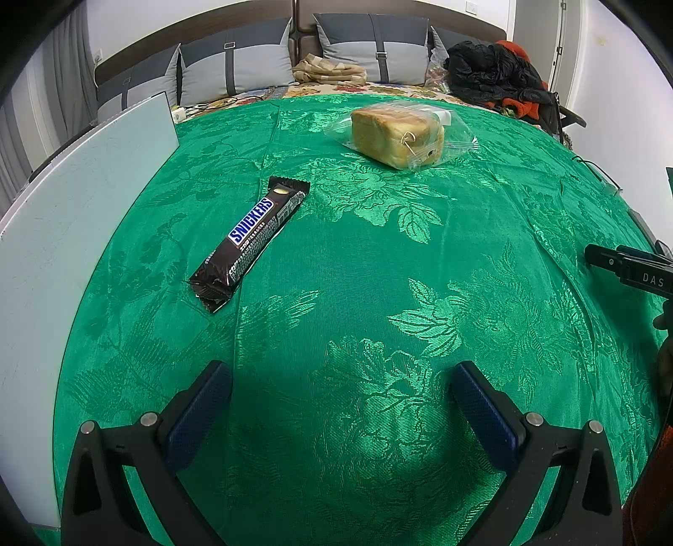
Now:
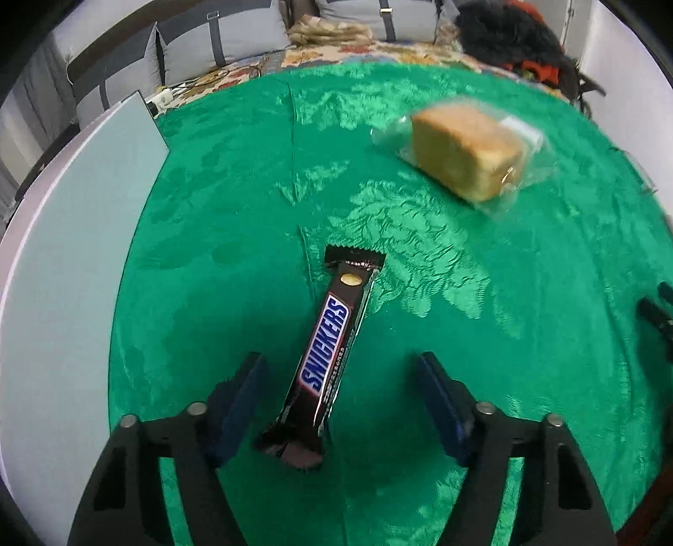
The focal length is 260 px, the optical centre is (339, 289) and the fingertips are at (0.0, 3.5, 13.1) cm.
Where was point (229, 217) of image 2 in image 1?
[213, 177]
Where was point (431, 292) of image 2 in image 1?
[344, 210]
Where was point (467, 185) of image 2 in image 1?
[386, 151]
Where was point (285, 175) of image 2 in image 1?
[259, 156]
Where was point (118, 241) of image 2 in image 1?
[124, 194]
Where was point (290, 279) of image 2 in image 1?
[244, 203]
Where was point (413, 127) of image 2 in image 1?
[352, 120]
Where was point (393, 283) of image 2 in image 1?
[316, 205]
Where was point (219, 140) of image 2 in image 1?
[218, 139]
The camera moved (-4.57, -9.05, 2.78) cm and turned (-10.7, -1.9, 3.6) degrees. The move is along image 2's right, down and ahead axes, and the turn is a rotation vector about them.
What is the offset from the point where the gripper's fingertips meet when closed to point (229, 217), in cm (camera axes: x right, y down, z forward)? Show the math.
Match in image 1: (213, 177)
Lens distortion: too large to triangulate
Depth by eye ≈ 17.3 cm
Right of the camera ≈ -8.1 cm
Down from the camera ≈ -5.3 cm
Offset = (right, down, depth) - fingertips = (-8.1, -5.3, 17.3) - (0.0, 3.5, 13.1) = (-8.1, -8.8, 4.2) cm
Between the fingers? no
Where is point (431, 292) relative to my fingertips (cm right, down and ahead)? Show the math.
Match in image 1: (344, 210)
Lens distortion: small
Without the rotation = (344, 210) rotated by (10.7, 1.9, -3.6) degrees = (346, 153)
Parallax in y = 153 - 292 = -139 px
Pixels from centre = 153 - 289 = -136 px
Depth = (focal length * move down - pixels from centre * move ahead) / parallax = (260 * (-9.05) - (-136) * 2.78) / (-139) = (-2353 - (-378.08)) / (-139) = -1974.92 / (-139) = 14.2 cm
Right of the camera ≈ 5.2 cm
Down from the camera ≈ 0.1 cm
Offset = (right, down, depth) - fingertips = (5.2, 0.1, 14.2) - (0.0, 3.5, 13.1) = (5.2, -3.4, 1.1) cm
Between the fingers? no
